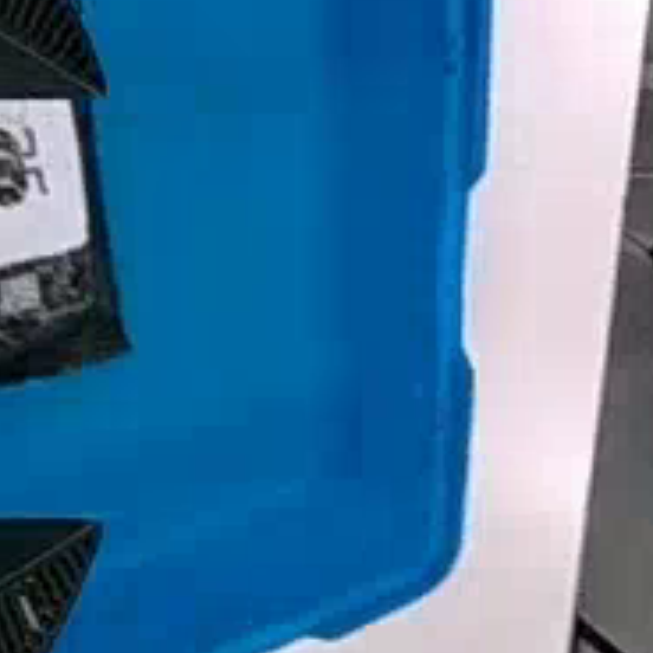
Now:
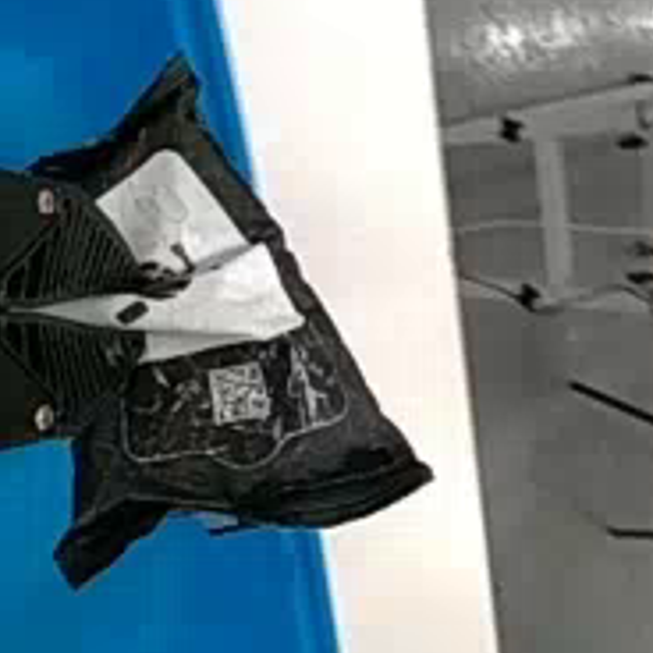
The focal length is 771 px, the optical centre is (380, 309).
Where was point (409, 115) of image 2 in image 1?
[618, 58]
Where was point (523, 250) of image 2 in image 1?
out of view
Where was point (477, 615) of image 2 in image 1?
[567, 543]
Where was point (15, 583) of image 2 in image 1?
[203, 419]
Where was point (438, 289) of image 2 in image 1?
[604, 233]
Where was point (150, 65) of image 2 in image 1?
out of view
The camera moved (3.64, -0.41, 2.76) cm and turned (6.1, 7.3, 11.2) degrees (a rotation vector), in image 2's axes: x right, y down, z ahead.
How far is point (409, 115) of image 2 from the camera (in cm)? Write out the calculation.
Same point in image 1: (618, 58)
Lens distortion: small
Without the rotation = (618, 58) rotated by (-6.1, -7.3, -11.2) degrees = (467, 122)
Shift in x = 467 − 409 = 58 px
Pixels from centre = 467 − 380 = 87 px
Depth = (focal length × move right − pixels from centre × move ahead) / shift = (771 × 3.64 − 87 × 2.76) / 58 = (2806.44 − 240.12) / 58 = 2566.32 / 58 = 44.2 cm
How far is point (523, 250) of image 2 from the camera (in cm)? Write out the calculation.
Same point in image 1: out of view, so can't triangulate
Depth by eye ≈ 179.7 cm
